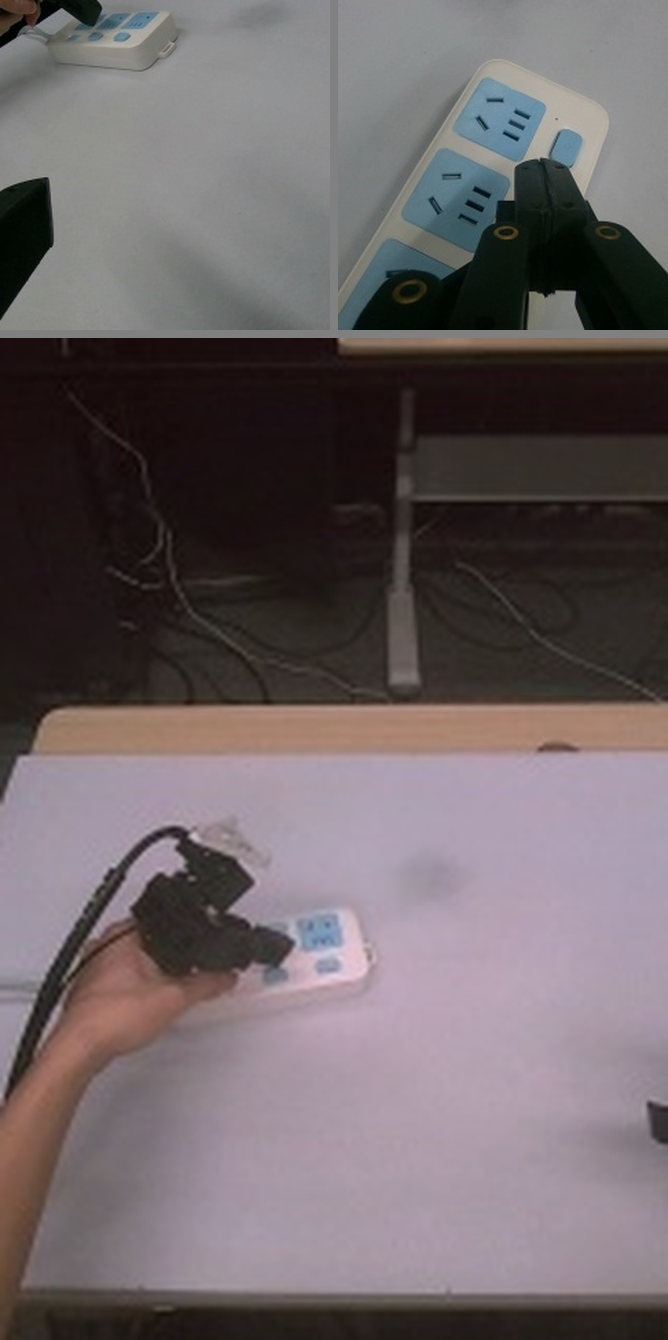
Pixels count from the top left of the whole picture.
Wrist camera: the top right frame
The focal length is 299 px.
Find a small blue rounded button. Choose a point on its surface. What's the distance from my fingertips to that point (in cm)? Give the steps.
Where the fingertips would meet: pixel (538, 182), depth ≈ 11.2 cm
Small blue rounded button: pixel (566, 147), depth ≈ 13.6 cm
Ahead = object depth - fingertip depth = 13.6 - 11.2 = 2.4 cm
Right of the fingertips ≈ 1.5 cm
Down from the fingertips ≈ -1.4 cm
Distance = sqrt(ahead^2 + right^2 + down^2) = sqrt(2.4^2 + 1.5^2 + (-1.4)^2) = 3.2 cm
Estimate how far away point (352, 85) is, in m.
0.165
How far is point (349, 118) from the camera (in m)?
0.158
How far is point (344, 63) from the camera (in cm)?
17.0
